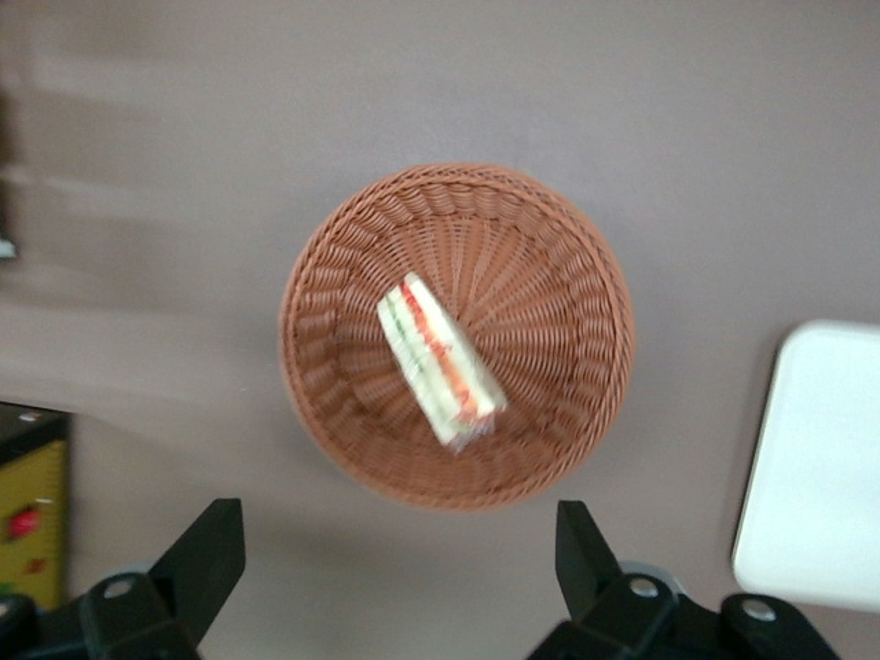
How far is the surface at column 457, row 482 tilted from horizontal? 52 deg.
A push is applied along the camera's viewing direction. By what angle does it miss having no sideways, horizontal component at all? 9 deg.
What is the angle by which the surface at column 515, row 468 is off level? 51 deg.
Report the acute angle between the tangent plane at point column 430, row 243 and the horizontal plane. 5 deg.
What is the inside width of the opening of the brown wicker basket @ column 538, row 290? 27 cm.
